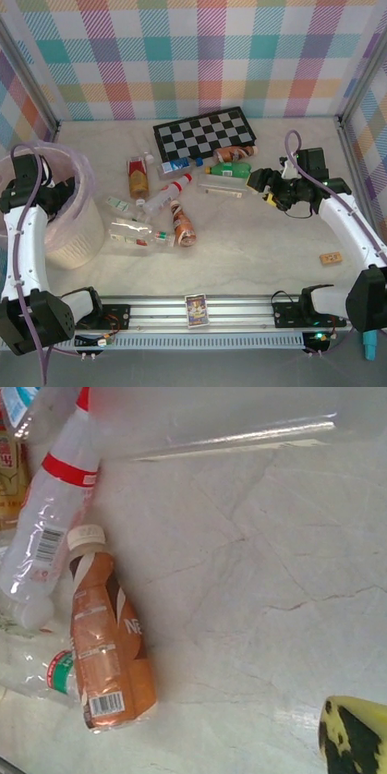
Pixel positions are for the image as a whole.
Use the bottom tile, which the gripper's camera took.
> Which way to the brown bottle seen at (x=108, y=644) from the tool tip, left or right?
In this image, the brown bottle seen at (x=108, y=644) sits on the gripper's left.
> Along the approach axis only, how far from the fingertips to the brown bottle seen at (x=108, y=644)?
Counting only the direction the gripper points, the brown bottle seen at (x=108, y=644) is ahead of the jaw tips by 192 mm.
